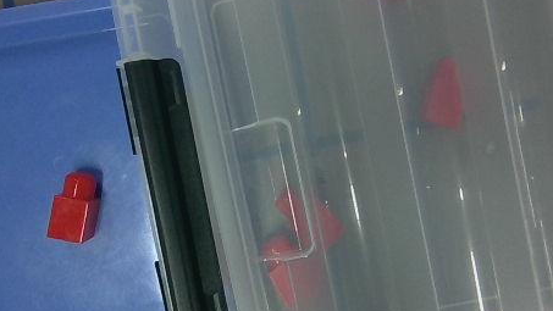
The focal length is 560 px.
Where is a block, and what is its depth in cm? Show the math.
Location: (75, 211)
Endpoints: (69, 242), (83, 171)
Apparent span = √((83 - 69)² + (242 - 171)²) = 72 px
Actual span ≈ 6.2 cm
Distance from the camera = focal length · actual span / apparent span = 560 · 6.2 / 72 = 48.2 cm
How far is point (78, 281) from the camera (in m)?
0.513
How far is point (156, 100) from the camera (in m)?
0.299
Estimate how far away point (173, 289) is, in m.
0.301
